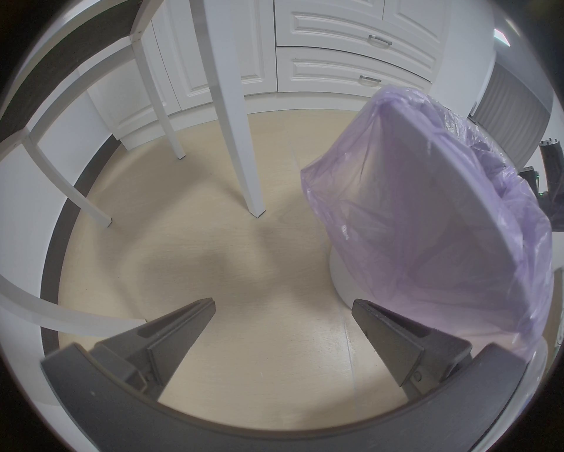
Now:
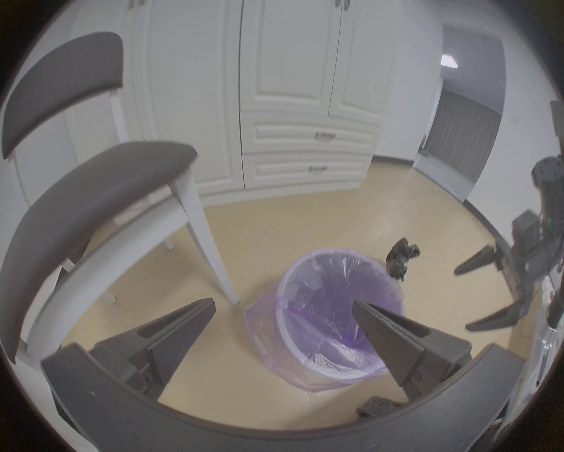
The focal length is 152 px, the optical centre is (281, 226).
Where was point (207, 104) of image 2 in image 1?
out of view
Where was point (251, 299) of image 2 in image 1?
[282, 209]
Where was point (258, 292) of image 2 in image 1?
[294, 200]
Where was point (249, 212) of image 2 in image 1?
[282, 119]
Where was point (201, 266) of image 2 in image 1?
[217, 171]
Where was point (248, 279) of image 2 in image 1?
[280, 184]
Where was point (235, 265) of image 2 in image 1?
[262, 168]
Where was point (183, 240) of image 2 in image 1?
[197, 148]
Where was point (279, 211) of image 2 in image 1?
[322, 121]
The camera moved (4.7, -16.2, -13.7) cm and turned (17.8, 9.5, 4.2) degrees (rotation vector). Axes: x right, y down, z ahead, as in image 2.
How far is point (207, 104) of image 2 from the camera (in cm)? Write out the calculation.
In image 1: out of view, so can't triangulate
Depth ≈ 43.5 cm
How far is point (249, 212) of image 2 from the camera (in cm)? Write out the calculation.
In image 1: (282, 119)
Lens distortion: too large to triangulate
Depth ≈ 74.5 cm
